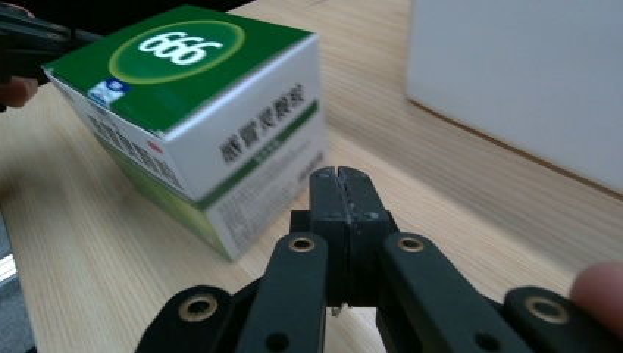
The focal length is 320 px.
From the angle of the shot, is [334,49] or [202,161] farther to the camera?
[334,49]

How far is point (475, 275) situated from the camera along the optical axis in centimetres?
12.9

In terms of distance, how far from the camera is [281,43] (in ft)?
0.393

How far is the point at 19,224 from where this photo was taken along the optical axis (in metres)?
0.172

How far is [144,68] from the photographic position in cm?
11.8

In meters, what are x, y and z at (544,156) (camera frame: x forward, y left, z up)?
(0.159, -0.117, 0.010)

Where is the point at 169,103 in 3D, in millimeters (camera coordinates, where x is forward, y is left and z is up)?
(100, 44, 23)

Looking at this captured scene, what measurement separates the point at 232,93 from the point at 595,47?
13.7cm

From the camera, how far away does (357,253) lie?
0.076 meters

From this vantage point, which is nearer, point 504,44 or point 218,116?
point 218,116

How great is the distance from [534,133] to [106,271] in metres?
0.215

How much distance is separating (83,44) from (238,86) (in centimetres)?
10.0

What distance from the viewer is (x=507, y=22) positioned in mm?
139

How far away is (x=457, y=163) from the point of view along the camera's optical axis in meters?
0.171

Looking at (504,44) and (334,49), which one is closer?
(504,44)

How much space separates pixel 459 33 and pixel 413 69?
36 millimetres

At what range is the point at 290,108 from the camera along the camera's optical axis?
0.128 meters
